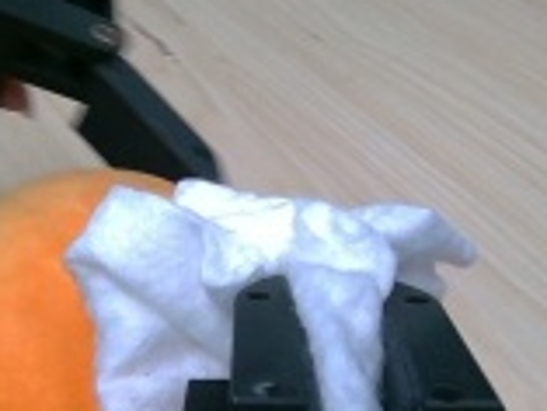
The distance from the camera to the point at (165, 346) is 0.10 meters.
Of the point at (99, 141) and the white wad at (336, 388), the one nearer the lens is the white wad at (336, 388).
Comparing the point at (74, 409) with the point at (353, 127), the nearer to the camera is the point at (74, 409).
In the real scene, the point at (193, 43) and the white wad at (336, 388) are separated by 0.37 meters, point to point.
